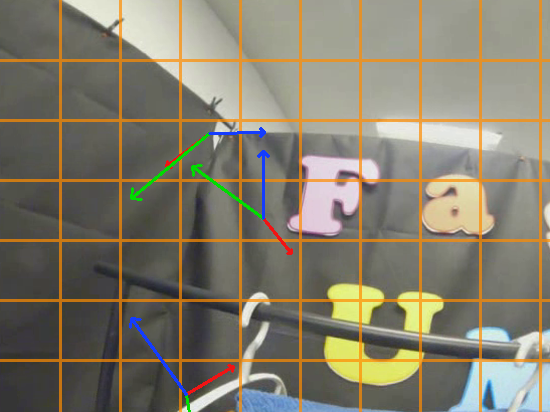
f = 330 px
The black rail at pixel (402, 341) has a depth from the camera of 8.6 inches.
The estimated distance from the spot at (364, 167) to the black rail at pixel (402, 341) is 35.5 inches.
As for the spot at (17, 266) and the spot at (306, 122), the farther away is the spot at (306, 122).
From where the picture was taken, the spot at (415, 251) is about 34.5 inches away.
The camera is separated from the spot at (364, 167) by 41.6 inches.
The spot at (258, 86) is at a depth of 88.4 inches.
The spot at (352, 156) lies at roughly 43.2 inches from the camera.
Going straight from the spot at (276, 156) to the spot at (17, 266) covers 36.1 inches.
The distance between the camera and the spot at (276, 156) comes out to 45.7 inches.
